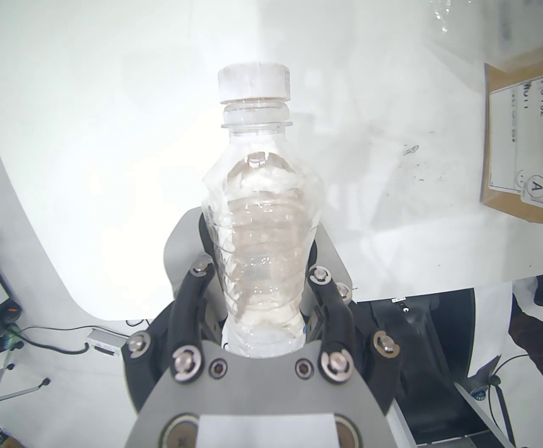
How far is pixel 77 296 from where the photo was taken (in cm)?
26.9

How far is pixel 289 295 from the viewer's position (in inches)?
4.39

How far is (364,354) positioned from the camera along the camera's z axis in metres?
0.07

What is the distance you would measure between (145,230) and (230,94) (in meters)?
0.19

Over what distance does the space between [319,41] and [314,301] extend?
0.598 feet

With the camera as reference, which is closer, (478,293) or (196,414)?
(196,414)

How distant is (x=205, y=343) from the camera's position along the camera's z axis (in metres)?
0.07

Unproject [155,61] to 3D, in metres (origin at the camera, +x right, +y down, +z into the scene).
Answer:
(-0.091, -0.139, 0.162)

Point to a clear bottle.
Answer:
(258, 203)

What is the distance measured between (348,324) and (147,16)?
0.833ft

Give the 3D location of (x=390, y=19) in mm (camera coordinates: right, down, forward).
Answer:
(93, -151, 134)

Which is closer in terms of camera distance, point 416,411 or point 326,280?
point 326,280

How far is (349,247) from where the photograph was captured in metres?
0.20

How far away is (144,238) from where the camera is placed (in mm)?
225

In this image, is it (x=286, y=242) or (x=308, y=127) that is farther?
(x=308, y=127)

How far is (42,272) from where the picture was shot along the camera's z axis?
3.298ft

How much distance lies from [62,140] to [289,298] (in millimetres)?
269

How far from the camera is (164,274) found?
0.782ft
